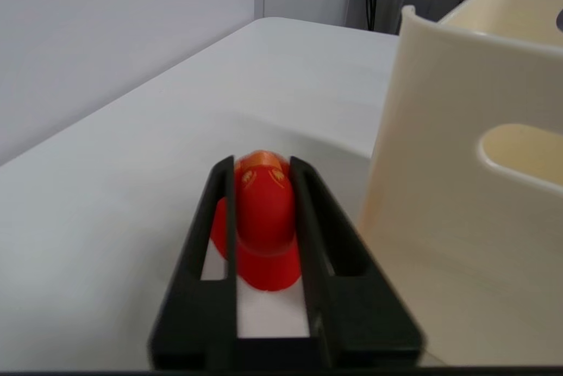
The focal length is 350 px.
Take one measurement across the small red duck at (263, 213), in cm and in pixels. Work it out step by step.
Physical size ≈ 5.4 cm
Edges: (259, 150), (270, 290)
Size in pixels = √((270 - 259)² + (290 - 150)²) = 140 px
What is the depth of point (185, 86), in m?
0.34
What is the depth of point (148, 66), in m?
0.36
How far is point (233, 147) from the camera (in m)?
0.26
